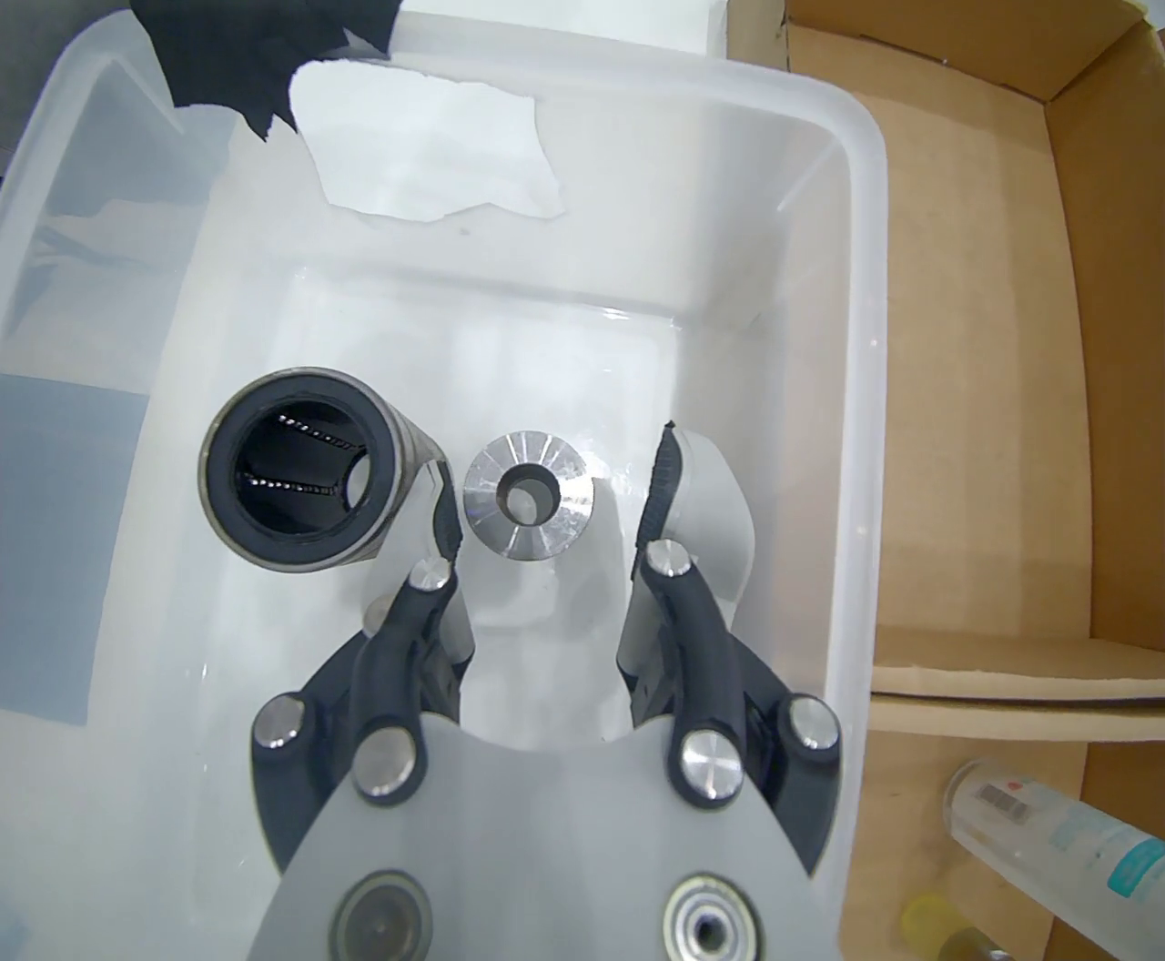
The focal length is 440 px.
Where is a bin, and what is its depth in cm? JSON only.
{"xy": [859, 300], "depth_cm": 9.2}
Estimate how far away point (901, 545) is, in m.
0.182
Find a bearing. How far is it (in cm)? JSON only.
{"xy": [300, 468], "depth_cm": 13.2}
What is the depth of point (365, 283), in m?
0.185
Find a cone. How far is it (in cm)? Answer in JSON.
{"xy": [561, 526], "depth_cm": 12.6}
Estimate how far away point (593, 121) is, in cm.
10.7
